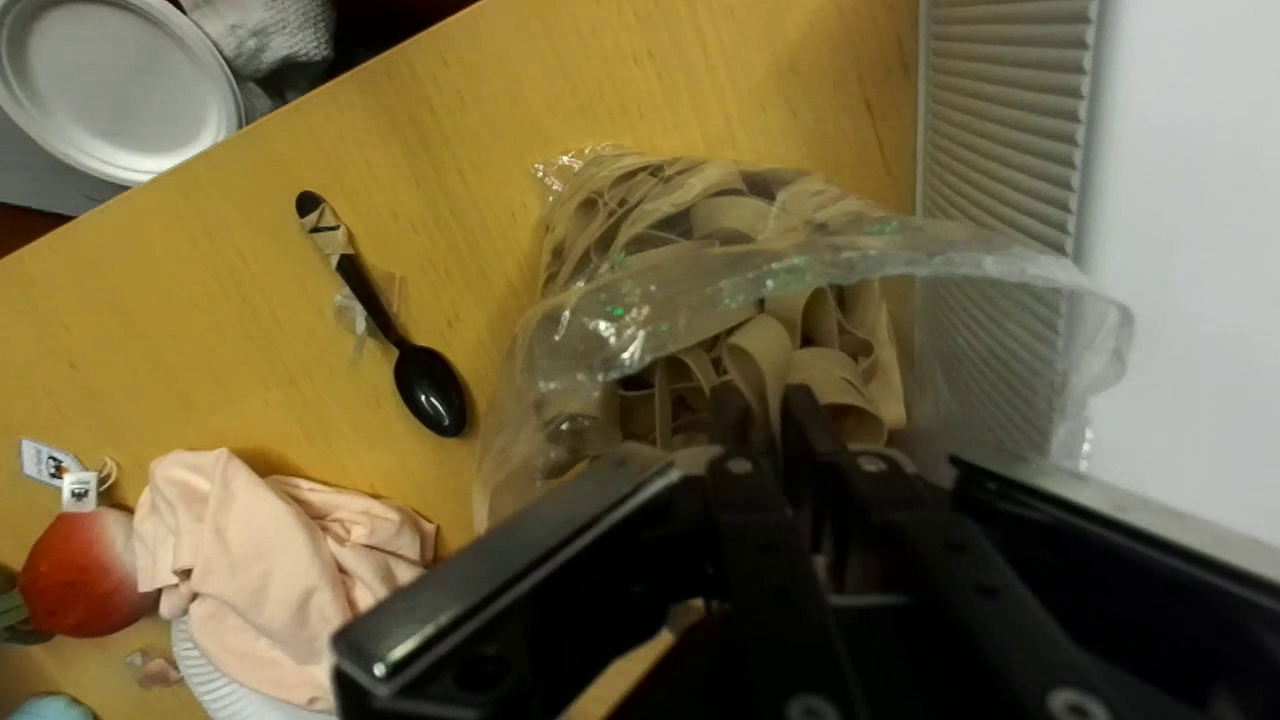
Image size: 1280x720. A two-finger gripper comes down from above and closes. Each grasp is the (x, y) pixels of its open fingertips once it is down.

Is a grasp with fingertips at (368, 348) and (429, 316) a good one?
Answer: Yes

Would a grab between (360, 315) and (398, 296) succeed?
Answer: Yes

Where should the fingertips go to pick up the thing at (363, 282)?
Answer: [[373, 337], [412, 317]]

